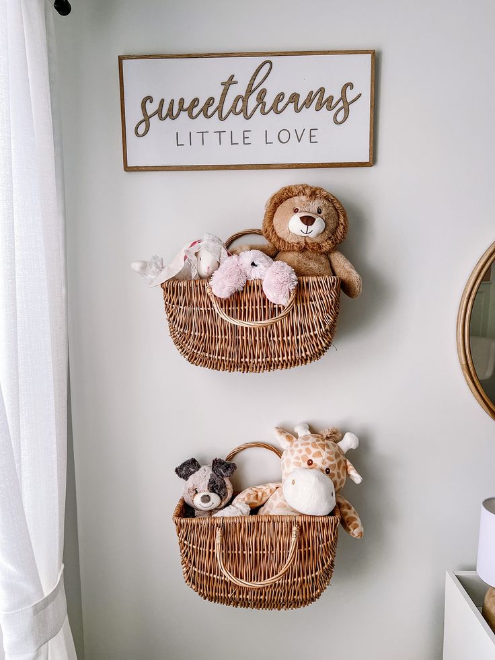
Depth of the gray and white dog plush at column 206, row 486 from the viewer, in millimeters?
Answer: 1710 millimeters.
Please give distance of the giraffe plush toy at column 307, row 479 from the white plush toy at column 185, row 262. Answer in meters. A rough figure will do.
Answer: 0.54 meters.
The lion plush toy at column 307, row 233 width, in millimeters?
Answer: 190 millimeters.
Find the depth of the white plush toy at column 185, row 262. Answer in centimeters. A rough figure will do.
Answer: 162 centimeters.
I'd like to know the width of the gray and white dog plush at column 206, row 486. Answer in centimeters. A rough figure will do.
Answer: 14 centimeters.
